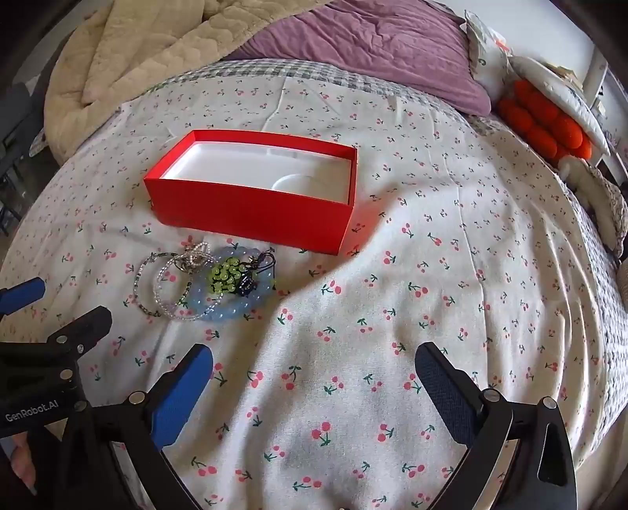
Q: Looking at this photo, what's the depth of point (338, 408)?
[A] 14.6cm
[B] 9.8cm
A: A
Q: Of point (464, 206) and point (196, 204), which has the smaller depth?
[A] point (464, 206)
[B] point (196, 204)
A: B
Q: In terms of distance to the camera, which is greater: point (336, 199) or point (224, 113)?
[A] point (336, 199)
[B] point (224, 113)
A: B
Q: For this image, is the camera closer to point (381, 93) or not, when compared with point (362, 351)?
[A] Yes
[B] No
A: B
